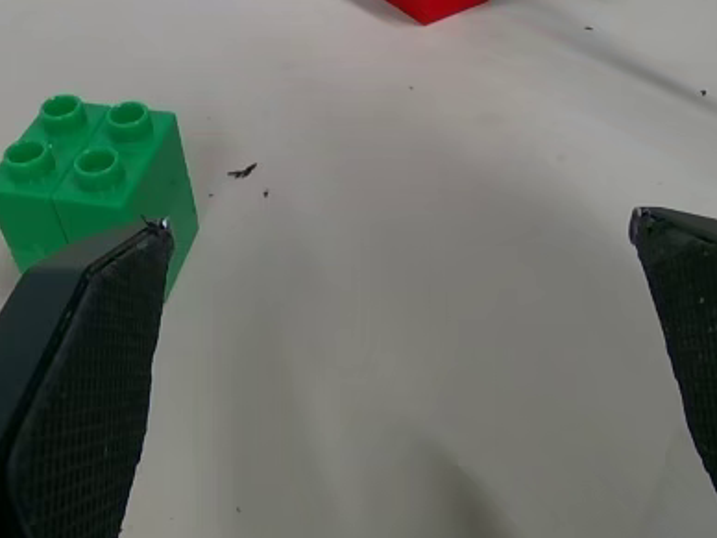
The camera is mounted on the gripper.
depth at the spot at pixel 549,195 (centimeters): 20
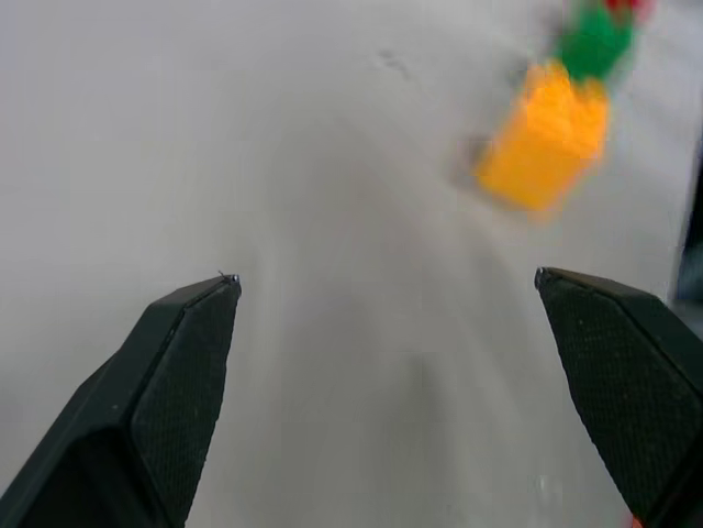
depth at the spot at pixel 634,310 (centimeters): 7
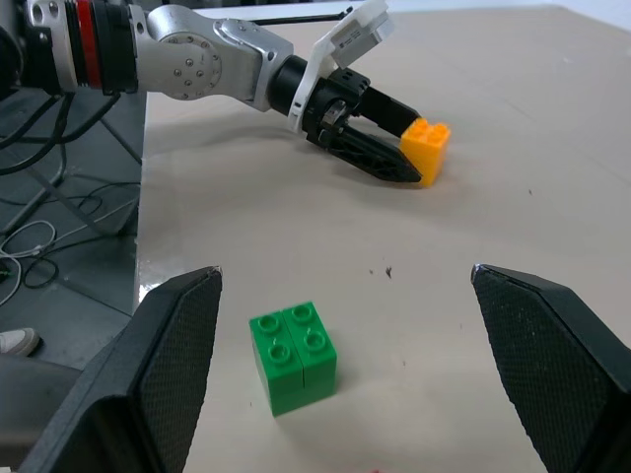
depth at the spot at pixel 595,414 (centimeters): 6
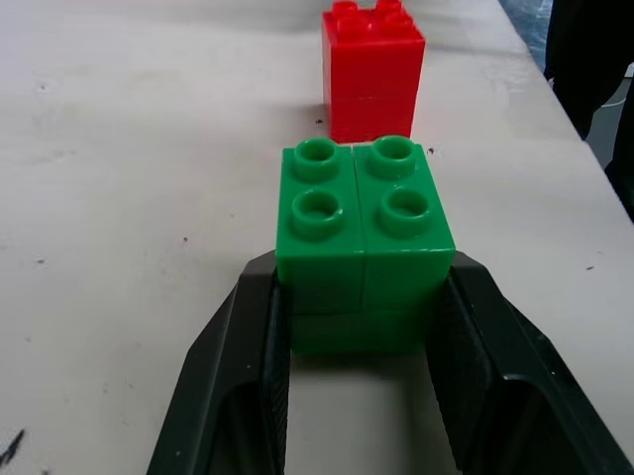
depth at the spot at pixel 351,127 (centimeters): 14
